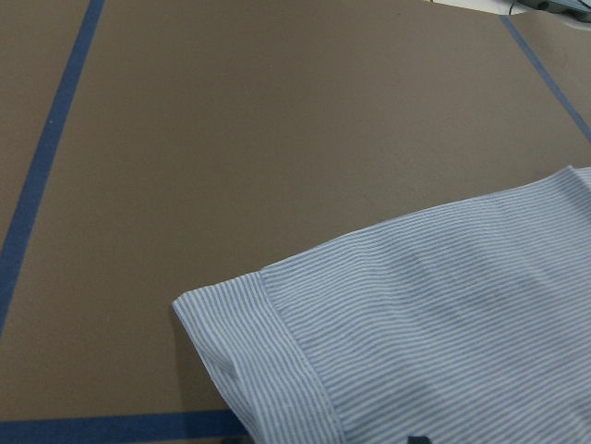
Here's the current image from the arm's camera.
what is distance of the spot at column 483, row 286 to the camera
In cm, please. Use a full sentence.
Along the camera's viewing axis, the spot at column 483, row 286 is 23.7 cm out.
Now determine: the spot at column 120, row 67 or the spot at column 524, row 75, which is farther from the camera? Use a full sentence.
Given the spot at column 120, row 67 and the spot at column 524, row 75, the farther one from the lens is the spot at column 524, row 75.
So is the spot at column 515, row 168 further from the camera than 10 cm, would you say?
Yes
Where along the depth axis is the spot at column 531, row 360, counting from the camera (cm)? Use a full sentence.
In this image, the depth of the spot at column 531, row 360 is roughly 21.5 cm.
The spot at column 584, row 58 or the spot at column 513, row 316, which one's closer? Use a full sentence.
Checking the spot at column 513, row 316 against the spot at column 584, row 58, the one with less depth is the spot at column 513, row 316.
